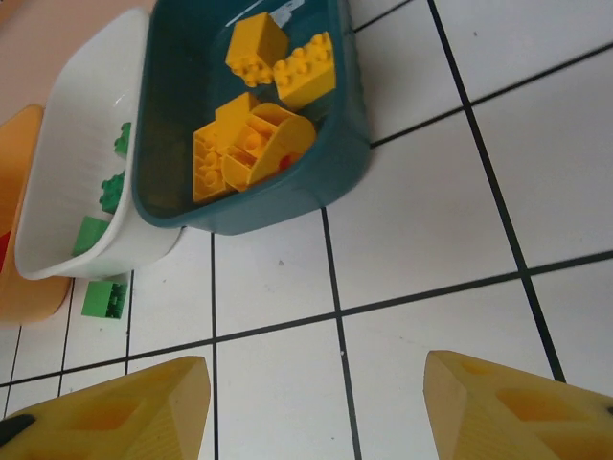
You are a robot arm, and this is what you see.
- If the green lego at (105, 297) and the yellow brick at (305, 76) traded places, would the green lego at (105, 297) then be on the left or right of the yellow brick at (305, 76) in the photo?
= right
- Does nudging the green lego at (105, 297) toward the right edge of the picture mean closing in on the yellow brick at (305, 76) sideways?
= yes
